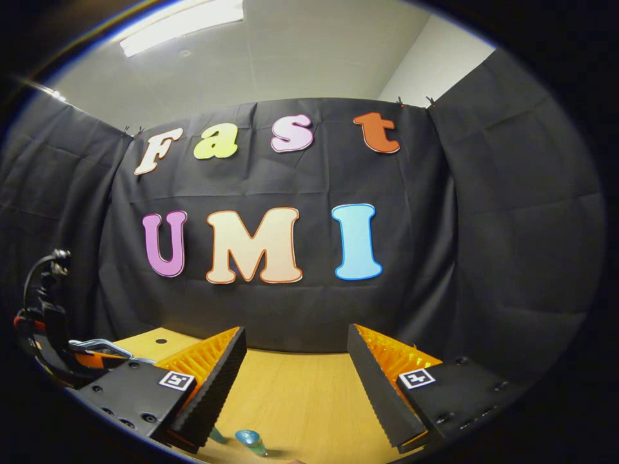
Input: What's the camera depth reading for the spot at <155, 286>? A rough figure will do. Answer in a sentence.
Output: The picture puts the spot at <155, 286> at a depth of 72cm.
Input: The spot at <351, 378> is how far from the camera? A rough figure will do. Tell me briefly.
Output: The scene depth at the spot at <351, 378> is 50cm.
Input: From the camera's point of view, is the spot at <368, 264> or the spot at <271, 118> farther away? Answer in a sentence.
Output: Of the spot at <271, 118> and the spot at <368, 264>, the one with the larger depth is the spot at <271, 118>.
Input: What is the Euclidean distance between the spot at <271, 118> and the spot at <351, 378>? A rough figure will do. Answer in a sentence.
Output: The Euclidean distance from the spot at <271, 118> to the spot at <351, 378> measures 127cm.
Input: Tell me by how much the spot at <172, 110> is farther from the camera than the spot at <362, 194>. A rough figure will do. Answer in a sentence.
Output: The camera's distance to the spot at <172, 110> is greater than its distance to the spot at <362, 194> by 101cm.
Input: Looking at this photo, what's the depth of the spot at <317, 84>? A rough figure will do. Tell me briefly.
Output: From the lens, the spot at <317, 84> is about 178cm away.
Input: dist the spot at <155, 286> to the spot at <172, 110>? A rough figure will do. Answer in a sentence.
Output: Measured point to point, the spot at <155, 286> and the spot at <172, 110> are 259cm apart.
